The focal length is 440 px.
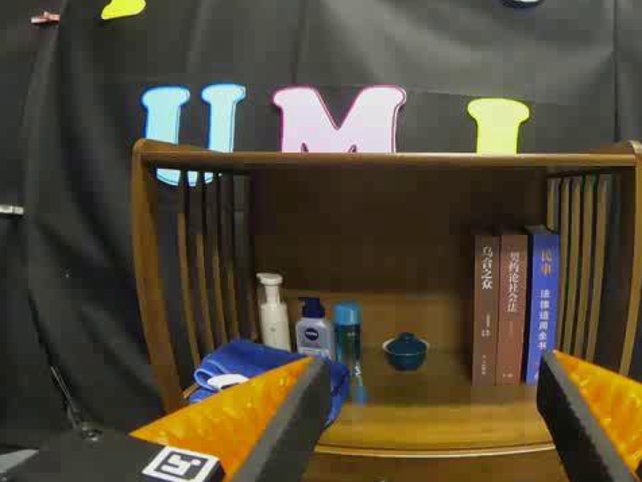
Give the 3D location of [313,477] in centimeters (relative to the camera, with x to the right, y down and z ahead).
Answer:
(-3.3, 33.8, 48.0)

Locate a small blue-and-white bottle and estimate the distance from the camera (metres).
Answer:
(314, 331), 0.714 metres

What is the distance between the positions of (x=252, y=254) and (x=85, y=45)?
1.04 meters

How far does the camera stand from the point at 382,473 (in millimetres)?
460

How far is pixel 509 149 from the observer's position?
1019 mm

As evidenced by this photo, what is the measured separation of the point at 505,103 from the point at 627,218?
29.81 inches

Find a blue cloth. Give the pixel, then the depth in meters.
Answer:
[239,365], 0.581 meters

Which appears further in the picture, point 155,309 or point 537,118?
point 537,118

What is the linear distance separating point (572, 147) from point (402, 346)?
76.7 centimetres

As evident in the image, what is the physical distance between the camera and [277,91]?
3.657 feet

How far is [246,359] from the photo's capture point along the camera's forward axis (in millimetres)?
598

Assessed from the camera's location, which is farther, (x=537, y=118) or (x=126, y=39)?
(x=126, y=39)

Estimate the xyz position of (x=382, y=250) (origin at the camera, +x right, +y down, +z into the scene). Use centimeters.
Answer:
(10.7, 2.0, 77.8)

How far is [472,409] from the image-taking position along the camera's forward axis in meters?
0.55

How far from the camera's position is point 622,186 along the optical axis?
0.39m

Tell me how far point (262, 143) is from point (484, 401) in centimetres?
87.6

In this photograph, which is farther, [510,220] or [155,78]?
[155,78]

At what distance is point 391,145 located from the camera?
1.07 metres

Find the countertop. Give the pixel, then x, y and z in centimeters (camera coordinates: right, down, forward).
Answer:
(441, 423), at (14.0, 28.1, 52.5)

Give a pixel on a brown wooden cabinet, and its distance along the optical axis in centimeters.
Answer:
(387, 308), 79.1 centimeters

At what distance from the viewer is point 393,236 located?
77.0 cm
